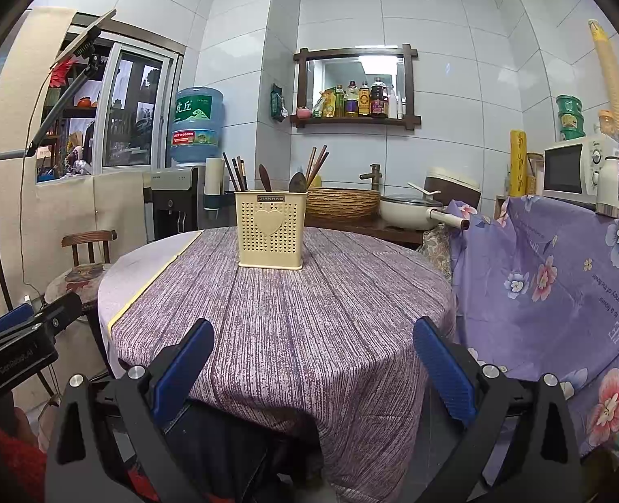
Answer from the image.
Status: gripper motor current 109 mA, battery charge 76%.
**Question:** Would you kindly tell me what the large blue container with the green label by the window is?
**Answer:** A large water bottle

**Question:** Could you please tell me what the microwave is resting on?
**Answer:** The microwave is on a surface covered with a purple floral cloth.

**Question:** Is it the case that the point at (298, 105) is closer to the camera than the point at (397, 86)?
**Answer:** No.

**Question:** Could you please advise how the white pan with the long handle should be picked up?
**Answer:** By its long handle, keeping it level

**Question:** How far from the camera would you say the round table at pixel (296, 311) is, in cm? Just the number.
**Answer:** 34.8

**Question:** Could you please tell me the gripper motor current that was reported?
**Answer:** 109 mA

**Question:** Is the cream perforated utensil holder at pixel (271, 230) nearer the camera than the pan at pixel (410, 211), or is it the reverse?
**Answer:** cream perforated utensil holder

